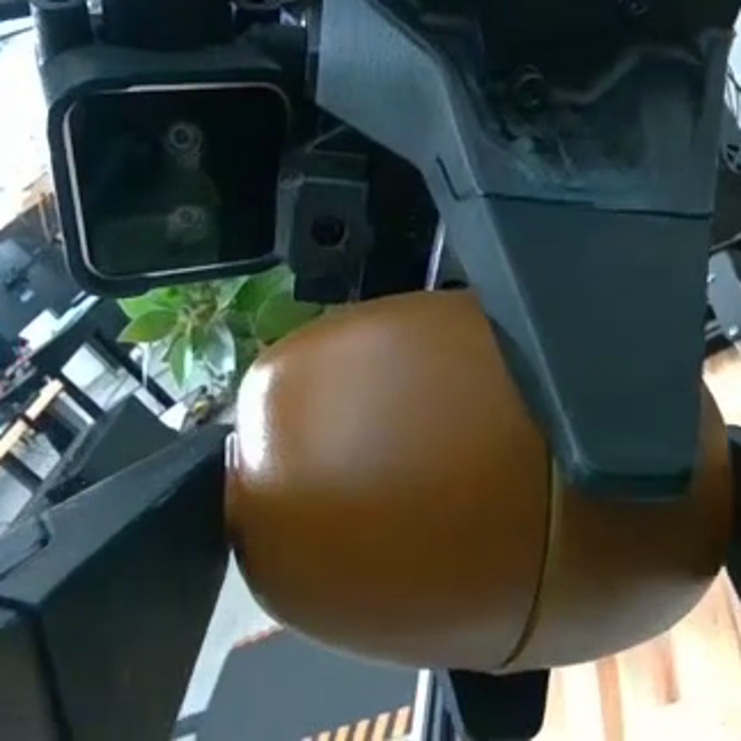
The straight-line distance between the gripper tips and the kiwi located at [462, 478] is 3.4cm.
